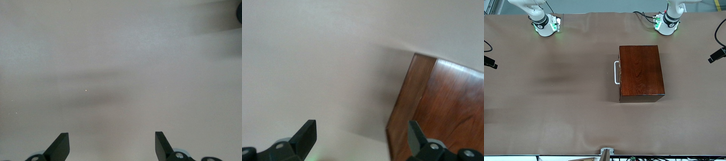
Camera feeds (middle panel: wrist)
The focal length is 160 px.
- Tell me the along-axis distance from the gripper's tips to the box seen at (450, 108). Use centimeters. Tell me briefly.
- Something like 25.1 cm.
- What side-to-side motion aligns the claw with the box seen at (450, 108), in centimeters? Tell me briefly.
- Best guess: 22.5 cm right.
